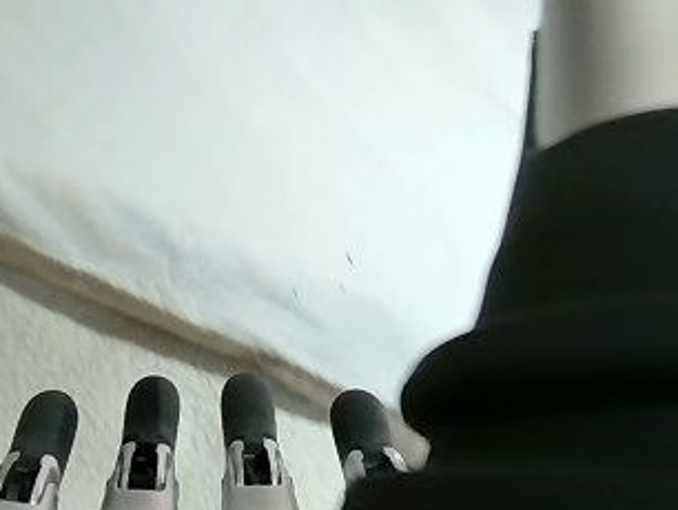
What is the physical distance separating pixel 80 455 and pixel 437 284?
0.233 metres

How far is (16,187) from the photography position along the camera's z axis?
348 millimetres

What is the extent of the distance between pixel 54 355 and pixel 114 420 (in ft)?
0.166

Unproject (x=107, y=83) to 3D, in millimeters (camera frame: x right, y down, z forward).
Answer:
(-138, -105, 387)

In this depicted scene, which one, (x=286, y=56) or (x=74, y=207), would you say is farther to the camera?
(x=286, y=56)

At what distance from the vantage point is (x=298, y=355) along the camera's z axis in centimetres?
38.5

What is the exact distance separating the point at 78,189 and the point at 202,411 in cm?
14.5

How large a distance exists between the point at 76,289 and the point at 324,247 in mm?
148

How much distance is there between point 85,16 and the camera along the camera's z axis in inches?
15.92

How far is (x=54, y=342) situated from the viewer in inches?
14.45

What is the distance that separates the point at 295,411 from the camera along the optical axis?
1.313 ft

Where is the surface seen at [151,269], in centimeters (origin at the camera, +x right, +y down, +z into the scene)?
(-10.4, 0.8, 36.7)

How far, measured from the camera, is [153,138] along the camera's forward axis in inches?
15.11

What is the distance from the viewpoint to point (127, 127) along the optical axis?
0.379 meters

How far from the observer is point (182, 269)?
369 millimetres

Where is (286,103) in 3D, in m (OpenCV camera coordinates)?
(-0.035, -0.104, 0.459)

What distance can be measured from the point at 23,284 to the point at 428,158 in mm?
308

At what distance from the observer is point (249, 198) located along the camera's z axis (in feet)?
1.284

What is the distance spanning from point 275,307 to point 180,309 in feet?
0.177
